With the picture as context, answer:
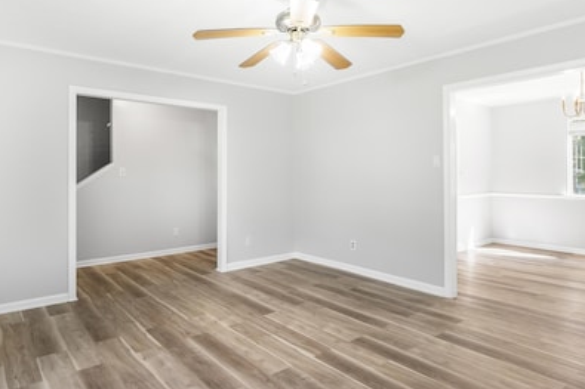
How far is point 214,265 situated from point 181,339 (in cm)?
244

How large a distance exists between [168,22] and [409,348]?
3.18 meters

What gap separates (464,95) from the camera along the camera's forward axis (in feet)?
19.7

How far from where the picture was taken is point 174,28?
10.5 feet

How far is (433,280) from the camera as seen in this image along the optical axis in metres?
4.02

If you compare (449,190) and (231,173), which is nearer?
(449,190)

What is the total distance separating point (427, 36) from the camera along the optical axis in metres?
3.27

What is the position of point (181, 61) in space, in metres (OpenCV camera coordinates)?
(-1.21, -1.49, 4.16)

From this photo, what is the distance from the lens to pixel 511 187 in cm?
680

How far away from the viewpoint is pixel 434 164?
394 cm

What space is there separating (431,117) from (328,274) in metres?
2.33

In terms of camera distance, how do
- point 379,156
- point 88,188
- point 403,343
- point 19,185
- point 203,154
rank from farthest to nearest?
point 203,154, point 88,188, point 379,156, point 19,185, point 403,343

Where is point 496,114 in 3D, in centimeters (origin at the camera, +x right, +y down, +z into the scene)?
(396, -155, 693)

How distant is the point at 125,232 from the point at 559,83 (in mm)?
6721

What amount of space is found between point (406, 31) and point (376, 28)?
1.10 metres

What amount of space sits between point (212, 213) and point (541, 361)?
5.39m

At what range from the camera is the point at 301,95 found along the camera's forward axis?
5.59 m

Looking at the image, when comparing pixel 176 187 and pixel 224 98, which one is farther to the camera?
pixel 176 187

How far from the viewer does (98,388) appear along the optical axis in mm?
2416

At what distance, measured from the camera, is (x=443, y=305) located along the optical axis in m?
3.66

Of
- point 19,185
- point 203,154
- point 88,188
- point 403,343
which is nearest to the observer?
point 403,343

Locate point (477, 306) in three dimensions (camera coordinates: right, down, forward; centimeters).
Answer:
(180, 108, 359)
